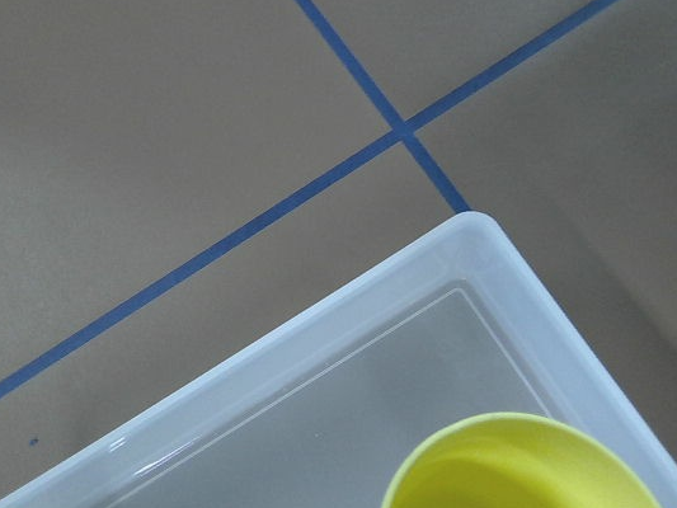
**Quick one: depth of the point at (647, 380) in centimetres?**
34.3

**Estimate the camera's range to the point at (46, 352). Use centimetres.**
39.9

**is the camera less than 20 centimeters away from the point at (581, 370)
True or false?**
false

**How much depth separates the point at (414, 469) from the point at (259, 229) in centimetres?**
20.1

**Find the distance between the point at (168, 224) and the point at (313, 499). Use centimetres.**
20.4

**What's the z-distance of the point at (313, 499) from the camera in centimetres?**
35.2

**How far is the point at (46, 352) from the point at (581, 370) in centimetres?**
33.4

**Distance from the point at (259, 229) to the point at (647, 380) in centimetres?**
25.5

